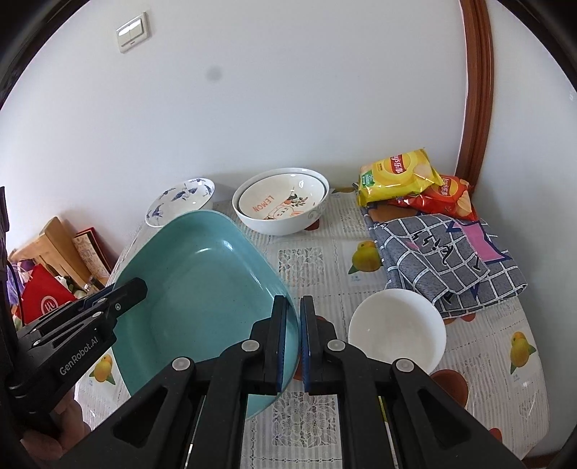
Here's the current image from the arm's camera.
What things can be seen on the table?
Plates, bowls, snack packets, a dark patterned cloth and a tablecloth

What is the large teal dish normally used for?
Serving or holding food

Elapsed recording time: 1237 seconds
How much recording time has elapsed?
The elapsed recording time is 1237 seconds.

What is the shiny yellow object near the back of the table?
It is a yellow snack packet.

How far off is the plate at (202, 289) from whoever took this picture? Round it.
Around 15 centimetres

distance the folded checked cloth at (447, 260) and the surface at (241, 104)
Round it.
Around 51 centimetres

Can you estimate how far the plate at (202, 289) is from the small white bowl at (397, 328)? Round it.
Around 25 centimetres

